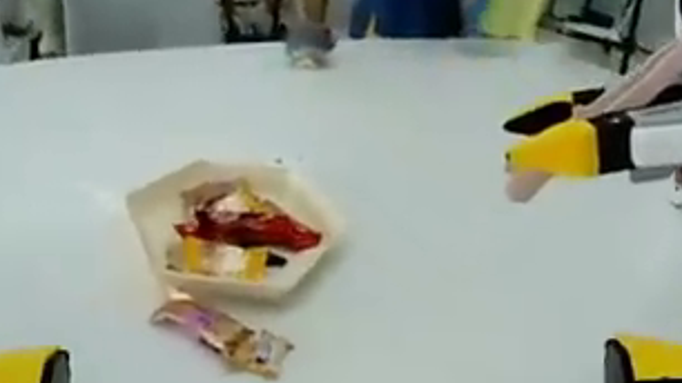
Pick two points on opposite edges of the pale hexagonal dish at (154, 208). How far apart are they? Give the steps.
Actual size ≈ 20.5 cm
Edge pixels: (133, 227), (343, 234)
Apparent size = sqrt((343 - 133)^2 + (234 - 227)^2) = 210 px
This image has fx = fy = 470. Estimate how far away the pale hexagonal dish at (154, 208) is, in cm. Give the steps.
Depth = focal length * actual size / apparent size = 470 * 20.5 / 210 = 45.9 cm
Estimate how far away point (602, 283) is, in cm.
45.0
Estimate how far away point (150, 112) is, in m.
0.715
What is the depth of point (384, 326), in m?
0.375
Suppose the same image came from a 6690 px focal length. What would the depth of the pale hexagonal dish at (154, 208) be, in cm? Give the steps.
Depth = focal length * actual size / apparent size = 6690 * 20.5 / 210 = 653.1 cm
